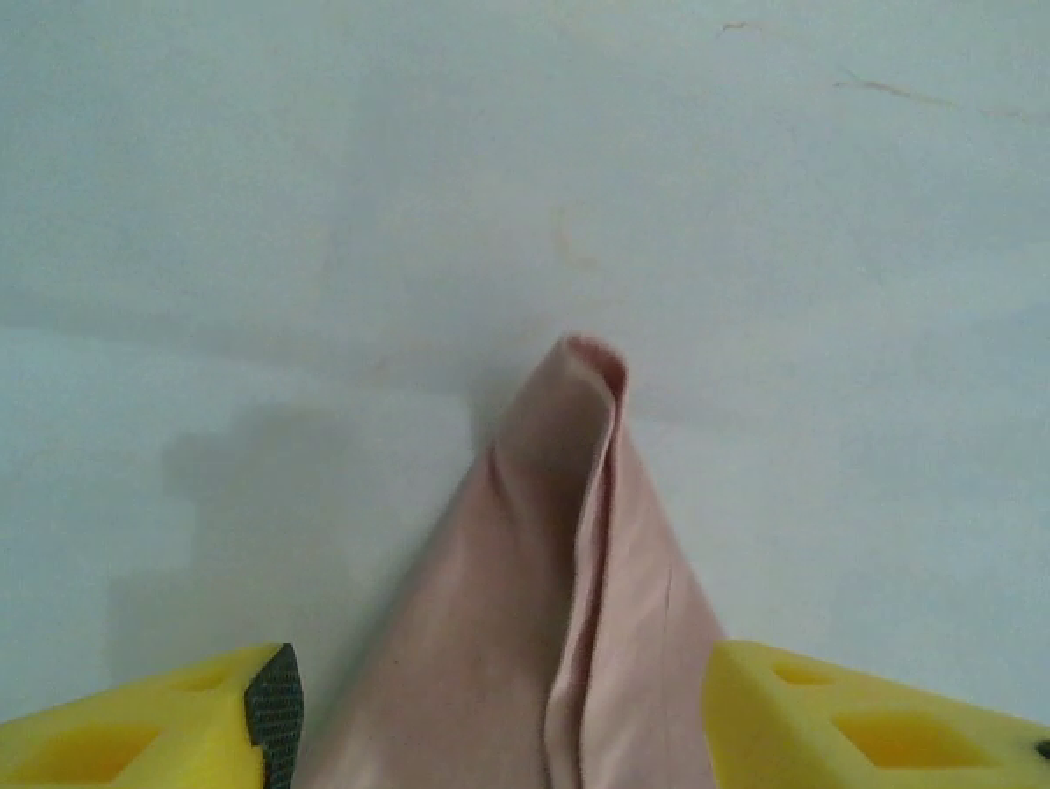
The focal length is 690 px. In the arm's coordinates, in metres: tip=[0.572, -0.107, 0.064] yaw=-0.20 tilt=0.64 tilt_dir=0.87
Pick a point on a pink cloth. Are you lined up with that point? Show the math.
Pink cloth: at (520, 707)
Where the gripper would land, going straight down: (436, 630)
Gap right in the image: about 0.016 m
Gap up in the image: about -0.015 m
Image right, in the arm's axes = (cos(yaw), sin(yaw)) = (cos(-0.20), sin(-0.20)) = (0.980, -0.199)
Image up, in the arm's axes = (-sin(yaw), cos(yaw)) = (0.199, 0.980)
Move = gap right * image right + gap up * image up = 0.016 * (0.980, -0.199) + (-0.015) * (0.199, 0.980) = (0.013, -0.018) m
Target = tip + move = (0.572, -0.107) + (0.013, -0.018) = (0.585, -0.125) m
Distance to move = sqrt(0.013^2 + (-0.018)^2) = 0.022 m
Lined up (within 0.02 m)? 0.022 >= 0.02, so no
